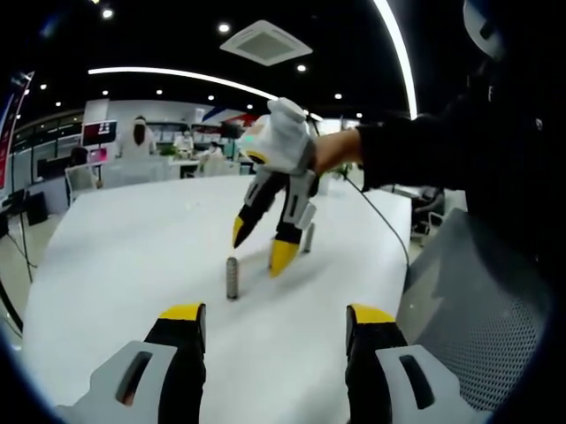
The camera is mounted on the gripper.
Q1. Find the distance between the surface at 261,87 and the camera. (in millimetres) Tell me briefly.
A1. Roughly 3979 mm.

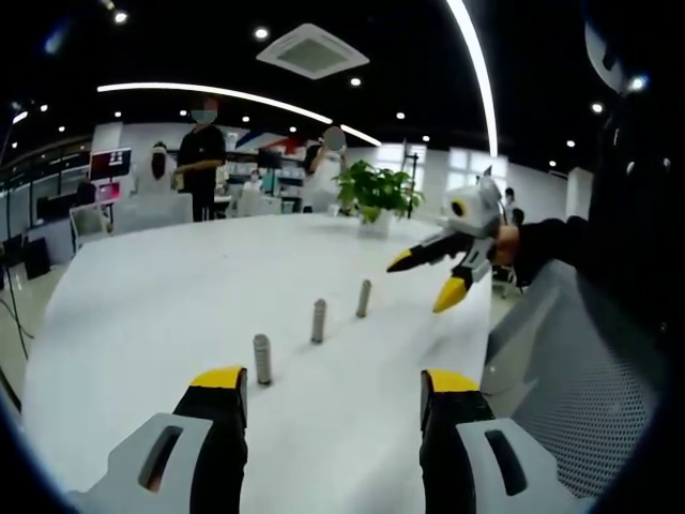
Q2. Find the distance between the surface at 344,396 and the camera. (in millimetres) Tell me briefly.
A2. Roughly 195 mm.

